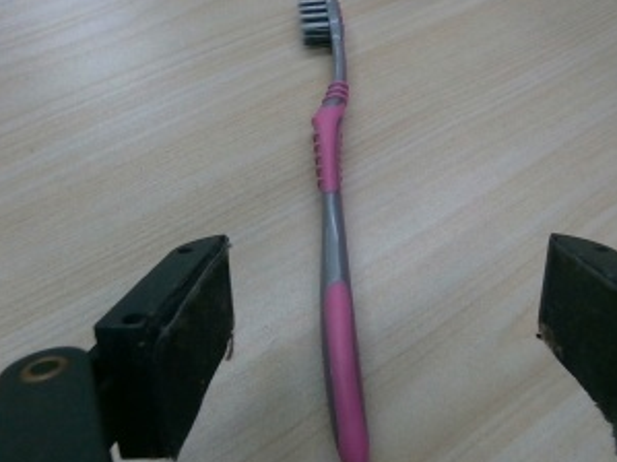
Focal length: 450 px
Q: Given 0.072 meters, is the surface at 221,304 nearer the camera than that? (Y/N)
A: N
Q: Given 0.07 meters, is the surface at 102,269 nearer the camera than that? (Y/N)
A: N
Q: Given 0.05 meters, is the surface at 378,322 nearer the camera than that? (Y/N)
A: N
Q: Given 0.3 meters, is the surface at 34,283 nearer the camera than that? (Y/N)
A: Y
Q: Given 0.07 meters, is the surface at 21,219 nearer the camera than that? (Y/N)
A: N
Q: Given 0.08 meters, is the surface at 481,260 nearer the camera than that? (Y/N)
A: N
